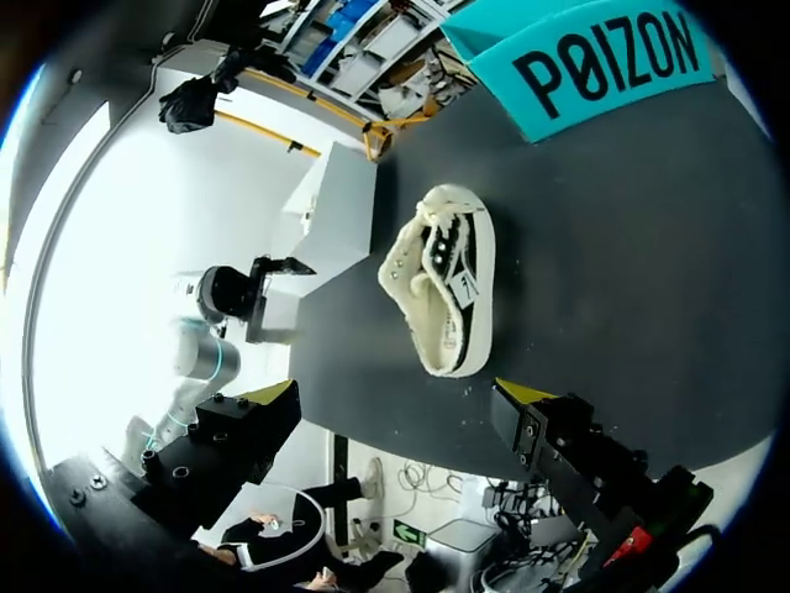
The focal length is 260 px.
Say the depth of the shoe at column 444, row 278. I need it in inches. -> 10 inches
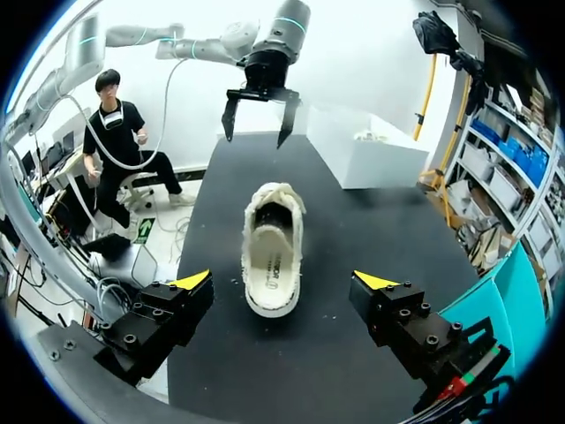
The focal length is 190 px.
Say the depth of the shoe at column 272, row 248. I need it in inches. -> 11 inches
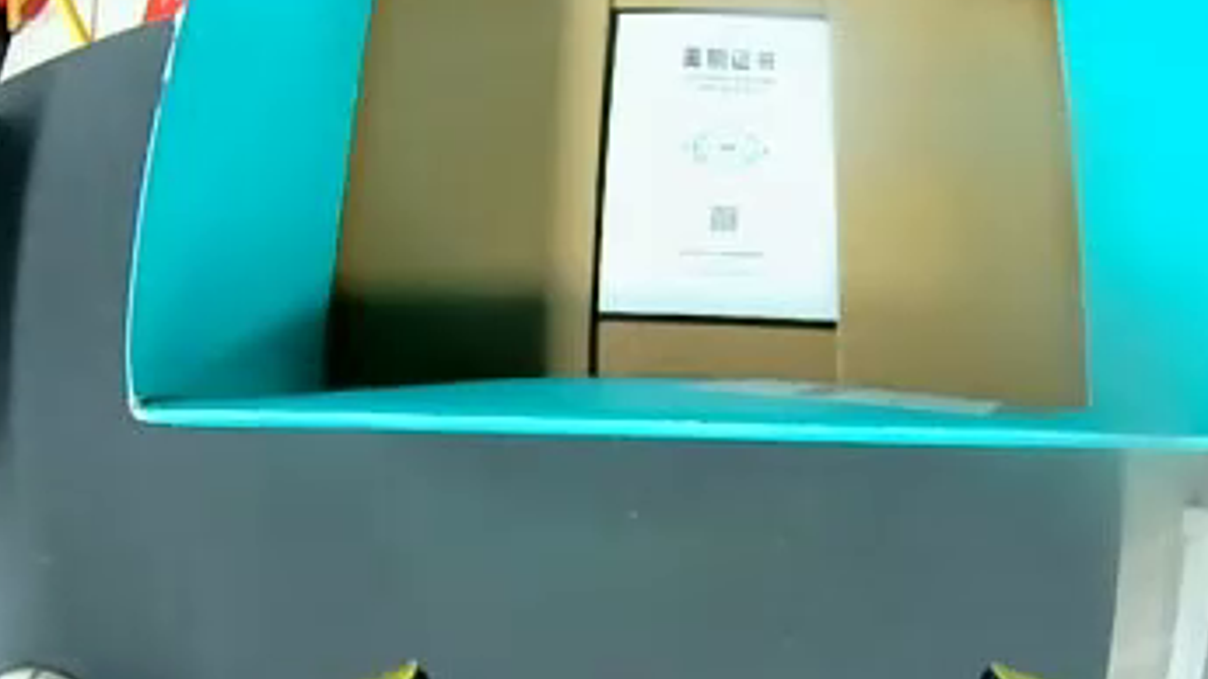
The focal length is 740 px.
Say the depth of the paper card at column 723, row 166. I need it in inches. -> 14 inches
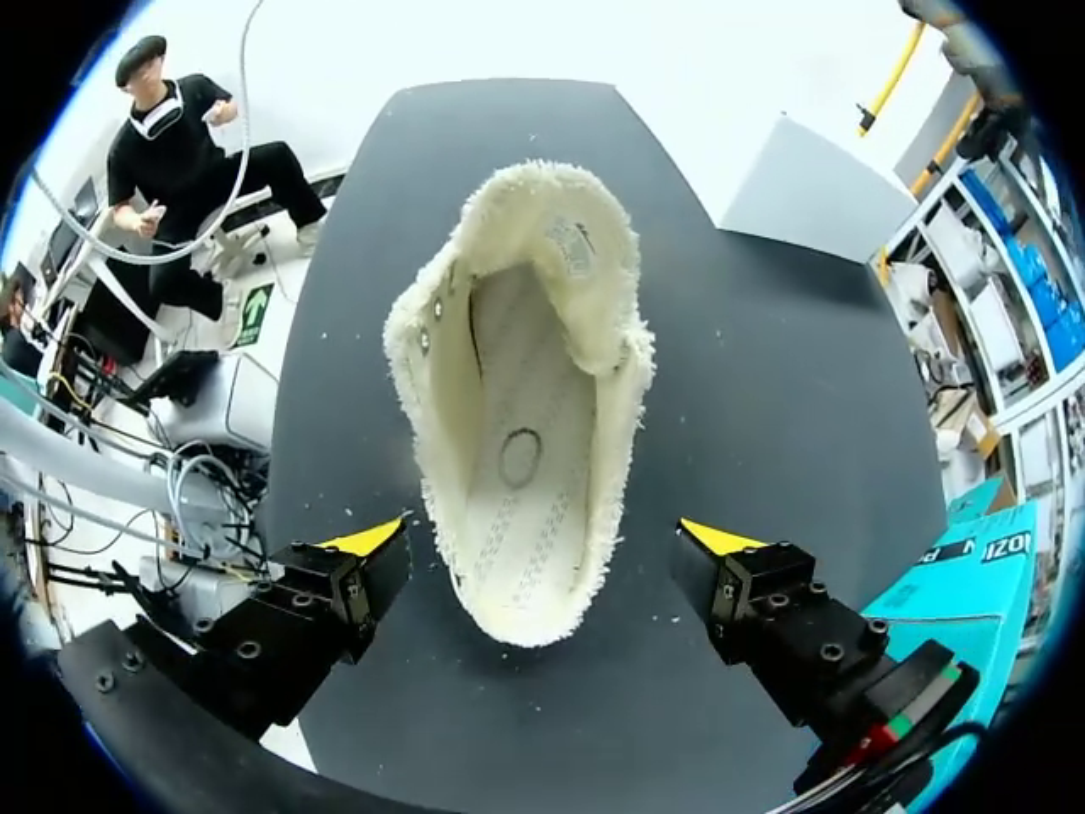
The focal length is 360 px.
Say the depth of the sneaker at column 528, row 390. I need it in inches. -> 8 inches
